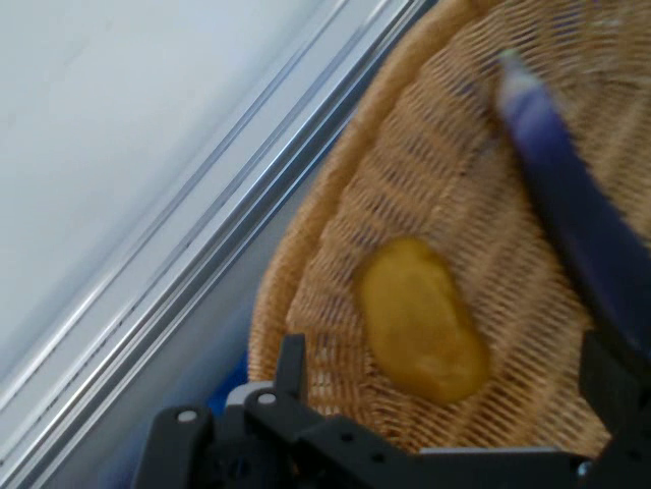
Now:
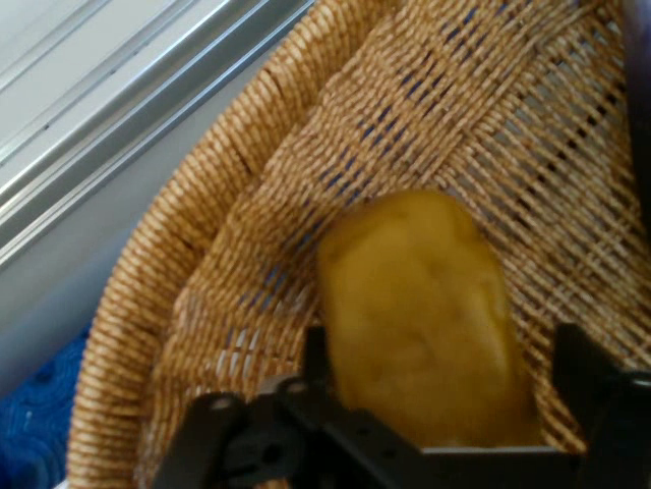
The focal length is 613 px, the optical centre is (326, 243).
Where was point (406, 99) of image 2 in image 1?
[393, 188]
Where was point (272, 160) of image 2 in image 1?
[323, 234]
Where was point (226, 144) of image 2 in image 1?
[299, 229]
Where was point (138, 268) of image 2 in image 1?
[266, 299]
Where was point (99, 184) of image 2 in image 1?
[223, 275]
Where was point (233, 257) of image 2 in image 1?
[312, 290]
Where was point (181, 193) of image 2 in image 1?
[280, 258]
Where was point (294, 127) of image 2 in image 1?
[331, 216]
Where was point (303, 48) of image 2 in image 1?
[329, 176]
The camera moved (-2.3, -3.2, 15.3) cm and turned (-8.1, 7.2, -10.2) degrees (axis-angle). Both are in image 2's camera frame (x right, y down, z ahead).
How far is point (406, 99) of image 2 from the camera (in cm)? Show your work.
Match in image 1: (393, 188)
Lens distortion: small
With the camera's turn undone = (393, 188) rotated by (8.1, -7.2, 10.2) degrees = (333, 106)
Parallax in x = 333 − 406 = -73 px
Pixels from centre = 333 − 326 = 7 px
Depth = (focal length × move right − pixels from centre × move ahead) ÷ parallax = (613 × (-2.3) − 7 × 15.3) ÷ (-73) = (-1409.9 − 107.1) ÷ (-73) = -1517 ÷ (-73) = 20.8 cm
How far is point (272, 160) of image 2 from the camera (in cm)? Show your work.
Match in image 1: (323, 234)
Lens distortion: small
With the camera's turn undone = (323, 234) rotated by (8.1, -7.2, 10.2) degrees = (255, 139)
Parallax in y = 139 − 160 = -21 px
Pixels from centre = 139 − 243 = -104 px
Depth = (focal length × move down − pixels from centre × move ahead) ÷ parallax = (613 × (-3.2) − (-104) × 15.3) ÷ (-21) = (-1961.6 − (-1591.2)) ÷ (-21) = -370.4 ÷ (-21) = 17.6 cm
